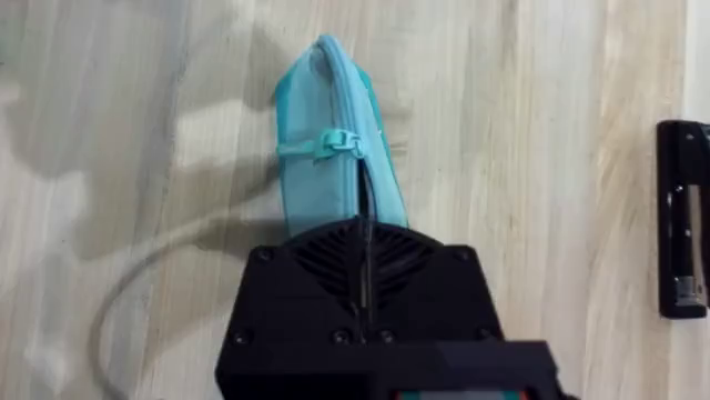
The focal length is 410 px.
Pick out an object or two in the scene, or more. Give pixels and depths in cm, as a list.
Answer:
- bag (324, 178): 25.1 cm
- black stapler (682, 217): 36.9 cm

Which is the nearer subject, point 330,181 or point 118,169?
point 330,181

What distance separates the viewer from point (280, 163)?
31.6 cm

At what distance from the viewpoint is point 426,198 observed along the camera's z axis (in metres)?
0.343

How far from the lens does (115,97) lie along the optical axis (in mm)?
302

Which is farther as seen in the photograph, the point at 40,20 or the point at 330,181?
the point at 40,20

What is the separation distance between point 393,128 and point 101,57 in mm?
228

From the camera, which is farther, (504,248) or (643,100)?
(643,100)

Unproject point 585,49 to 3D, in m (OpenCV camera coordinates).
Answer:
(0.211, -0.136, 0.379)

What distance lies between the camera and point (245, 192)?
1.036ft

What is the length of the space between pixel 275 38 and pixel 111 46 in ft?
0.398

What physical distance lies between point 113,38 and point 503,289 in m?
0.370

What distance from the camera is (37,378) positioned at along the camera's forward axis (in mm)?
283

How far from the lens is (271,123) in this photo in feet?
1.057

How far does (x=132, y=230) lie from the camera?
299 mm

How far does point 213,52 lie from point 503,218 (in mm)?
276

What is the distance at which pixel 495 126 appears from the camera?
0.358 metres

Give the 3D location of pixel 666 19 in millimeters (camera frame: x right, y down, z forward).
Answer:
(301, -172, 399)
